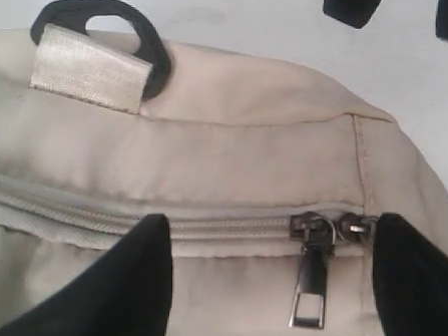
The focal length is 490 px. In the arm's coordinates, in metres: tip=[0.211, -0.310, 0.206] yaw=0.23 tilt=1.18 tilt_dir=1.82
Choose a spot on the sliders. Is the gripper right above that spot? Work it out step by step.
Sliders: pixel (312, 228)
Spot straight below the gripper: (276, 322)
Gap right in the picture ≈ 0.012 m
Gap up in the picture ≈ 0.023 m
Picture right, in the arm's axes = (cos(yaw), sin(yaw)) = (cos(0.23), sin(0.23)) = (0.974, 0.228)
Picture up, in the arm's axes = (-sin(yaw), cos(yaw)) = (-0.228, 0.974)
Move = gap right × picture right + gap up × picture up = 0.012 × (0.974, 0.228) + 0.023 × (-0.228, 0.974) = (0.006, 0.025) m
Target = tip + move = (0.211, -0.310) + (0.006, 0.025) = (0.217, -0.285) m
Distance to move = √(0.006² + 0.025²) = 0.026 m
Lined up (within 0.02 m)? 0.026 ≥ 0.02, so no
